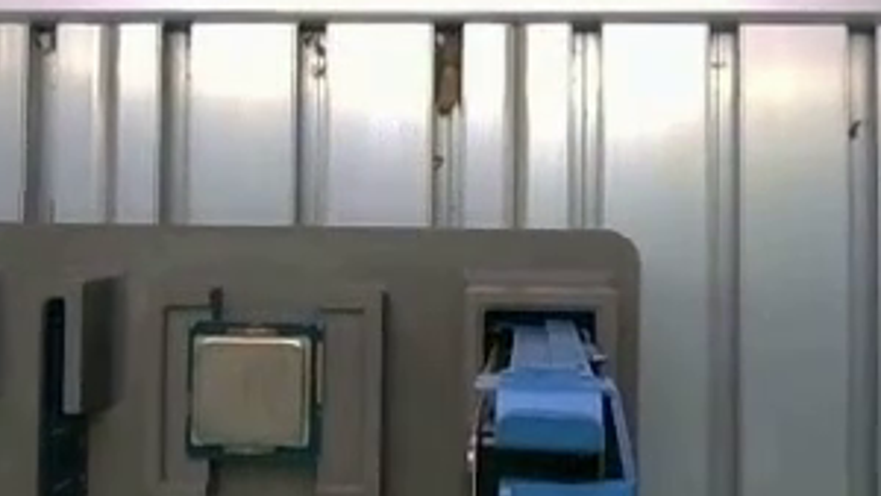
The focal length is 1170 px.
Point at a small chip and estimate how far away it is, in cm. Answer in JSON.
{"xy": [254, 380], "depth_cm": 31.5}
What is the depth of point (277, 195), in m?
0.337
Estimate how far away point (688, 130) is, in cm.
33.7
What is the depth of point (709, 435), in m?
0.333
